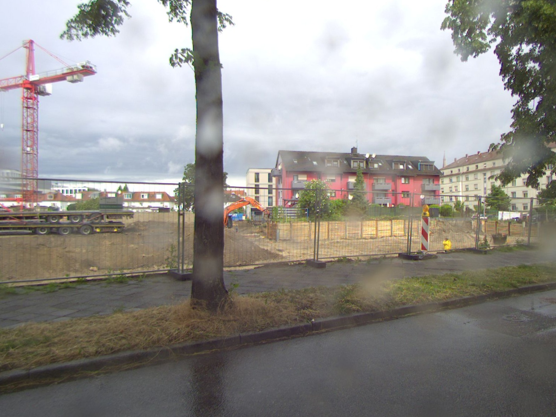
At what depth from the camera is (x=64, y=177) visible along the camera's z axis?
7.10 metres

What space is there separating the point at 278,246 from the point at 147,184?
1159 inches

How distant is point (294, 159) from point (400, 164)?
22994 millimetres

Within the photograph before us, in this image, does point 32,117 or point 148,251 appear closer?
point 148,251

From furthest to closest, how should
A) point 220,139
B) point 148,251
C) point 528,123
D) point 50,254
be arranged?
1. point 148,251
2. point 50,254
3. point 528,123
4. point 220,139

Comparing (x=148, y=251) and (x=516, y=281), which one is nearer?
(x=516, y=281)

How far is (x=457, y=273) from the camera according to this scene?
26.1ft

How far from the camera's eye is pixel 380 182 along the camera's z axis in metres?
73.0

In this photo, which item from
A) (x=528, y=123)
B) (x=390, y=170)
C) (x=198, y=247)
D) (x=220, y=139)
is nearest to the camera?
(x=198, y=247)

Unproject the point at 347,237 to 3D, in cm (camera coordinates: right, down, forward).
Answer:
(949, 375, 5031)

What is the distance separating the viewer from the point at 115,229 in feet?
106

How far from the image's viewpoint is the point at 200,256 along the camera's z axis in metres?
4.93

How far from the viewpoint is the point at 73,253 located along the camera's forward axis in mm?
27576

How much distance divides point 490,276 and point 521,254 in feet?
16.3

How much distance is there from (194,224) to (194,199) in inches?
12.4

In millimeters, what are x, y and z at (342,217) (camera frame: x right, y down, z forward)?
(9404, 1311, 52998)

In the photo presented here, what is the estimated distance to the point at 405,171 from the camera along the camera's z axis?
74.2 metres

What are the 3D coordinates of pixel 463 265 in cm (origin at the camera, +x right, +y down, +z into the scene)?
(464, 136, 901)

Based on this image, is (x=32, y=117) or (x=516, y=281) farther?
(x=32, y=117)

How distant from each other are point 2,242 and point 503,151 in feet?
98.9

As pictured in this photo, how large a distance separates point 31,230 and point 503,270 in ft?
103

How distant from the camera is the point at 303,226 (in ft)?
164

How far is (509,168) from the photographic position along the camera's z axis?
1177 cm
